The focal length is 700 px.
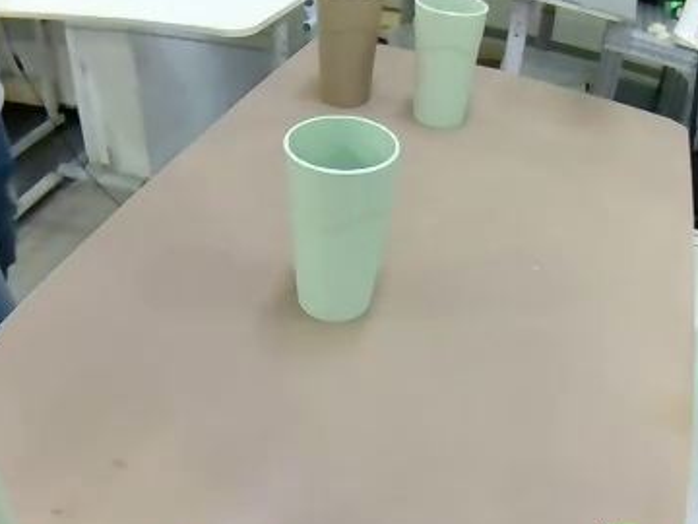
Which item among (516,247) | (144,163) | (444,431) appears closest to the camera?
(444,431)

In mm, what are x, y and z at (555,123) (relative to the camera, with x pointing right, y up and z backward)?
(285, 196, -938)

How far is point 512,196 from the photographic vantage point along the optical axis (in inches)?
30.81

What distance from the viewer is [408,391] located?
0.553 m

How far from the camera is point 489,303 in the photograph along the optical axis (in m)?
0.640

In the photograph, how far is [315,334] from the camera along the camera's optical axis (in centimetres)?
59.5

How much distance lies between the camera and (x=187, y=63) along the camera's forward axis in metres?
2.321

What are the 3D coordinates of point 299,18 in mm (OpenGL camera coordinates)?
(-100, 513, -1418)

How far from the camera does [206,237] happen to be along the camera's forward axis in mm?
697

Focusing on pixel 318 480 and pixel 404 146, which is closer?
pixel 318 480

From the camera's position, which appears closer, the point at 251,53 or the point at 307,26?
the point at 307,26

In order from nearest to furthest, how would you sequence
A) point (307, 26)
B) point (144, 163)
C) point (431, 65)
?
1. point (431, 65)
2. point (307, 26)
3. point (144, 163)

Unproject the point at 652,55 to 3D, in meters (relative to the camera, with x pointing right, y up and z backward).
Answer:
(0.853, 0.602, -1.817)

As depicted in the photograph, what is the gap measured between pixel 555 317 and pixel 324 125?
27.3cm

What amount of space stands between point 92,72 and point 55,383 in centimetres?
199.9

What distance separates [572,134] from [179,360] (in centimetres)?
62.0

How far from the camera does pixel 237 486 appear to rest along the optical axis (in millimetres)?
473

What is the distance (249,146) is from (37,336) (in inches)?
14.33

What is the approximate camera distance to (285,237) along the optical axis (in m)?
0.700

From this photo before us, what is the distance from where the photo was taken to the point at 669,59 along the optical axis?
1.803 metres

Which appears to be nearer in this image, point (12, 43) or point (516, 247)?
point (516, 247)

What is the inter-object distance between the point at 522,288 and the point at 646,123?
0.484 metres

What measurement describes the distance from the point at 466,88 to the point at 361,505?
0.577m
